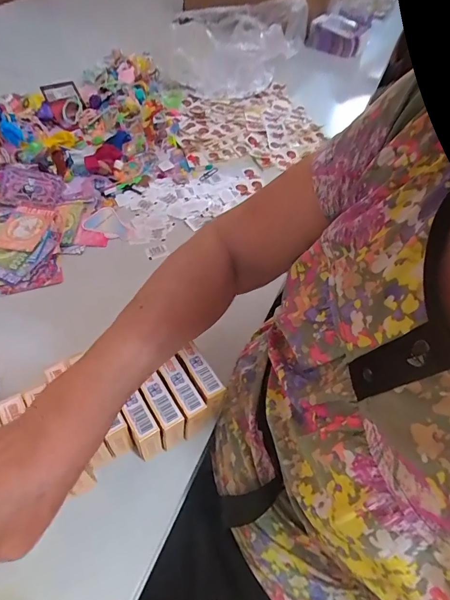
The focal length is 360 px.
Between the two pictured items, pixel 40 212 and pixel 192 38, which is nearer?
pixel 40 212

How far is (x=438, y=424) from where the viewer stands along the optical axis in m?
0.179

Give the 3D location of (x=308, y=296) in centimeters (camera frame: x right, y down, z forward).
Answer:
(6.5, -0.2, 28.1)

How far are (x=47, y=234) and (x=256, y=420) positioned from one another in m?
0.398

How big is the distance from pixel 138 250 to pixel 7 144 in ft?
1.034

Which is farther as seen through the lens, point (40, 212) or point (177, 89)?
point (177, 89)

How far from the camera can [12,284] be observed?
0.475 meters

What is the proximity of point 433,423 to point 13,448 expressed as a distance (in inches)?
9.09

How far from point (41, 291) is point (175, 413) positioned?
0.882ft

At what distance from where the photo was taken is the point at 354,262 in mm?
237

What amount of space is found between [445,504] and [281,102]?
83.9 centimetres

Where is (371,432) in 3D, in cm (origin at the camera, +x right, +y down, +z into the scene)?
(8.8, 8.0, 21.7)

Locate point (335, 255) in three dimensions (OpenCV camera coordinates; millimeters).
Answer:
(76, -31, 250)

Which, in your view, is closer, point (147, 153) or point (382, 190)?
point (382, 190)

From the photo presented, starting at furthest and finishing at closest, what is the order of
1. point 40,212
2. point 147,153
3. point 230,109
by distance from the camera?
1. point 230,109
2. point 147,153
3. point 40,212

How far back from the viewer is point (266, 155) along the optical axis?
0.687m

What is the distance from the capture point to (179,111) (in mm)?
761

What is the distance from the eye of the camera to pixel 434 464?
176 mm

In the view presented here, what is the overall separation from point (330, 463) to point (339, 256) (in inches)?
5.35

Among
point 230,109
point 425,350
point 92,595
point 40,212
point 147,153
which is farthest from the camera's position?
point 230,109

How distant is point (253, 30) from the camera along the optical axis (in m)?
0.851

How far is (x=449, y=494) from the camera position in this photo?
171 mm

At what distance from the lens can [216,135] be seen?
71.0 cm
